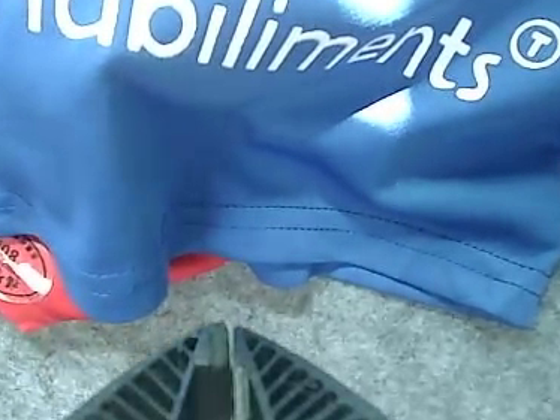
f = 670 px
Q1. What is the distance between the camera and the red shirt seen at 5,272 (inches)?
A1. 8.2 inches

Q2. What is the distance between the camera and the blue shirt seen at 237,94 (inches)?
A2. 6.3 inches

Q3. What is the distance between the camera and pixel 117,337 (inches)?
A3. 9.2 inches

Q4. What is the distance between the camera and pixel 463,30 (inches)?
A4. 6.8 inches

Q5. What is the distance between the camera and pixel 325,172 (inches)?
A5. 7.6 inches

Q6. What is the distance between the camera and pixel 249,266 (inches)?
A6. 8.0 inches

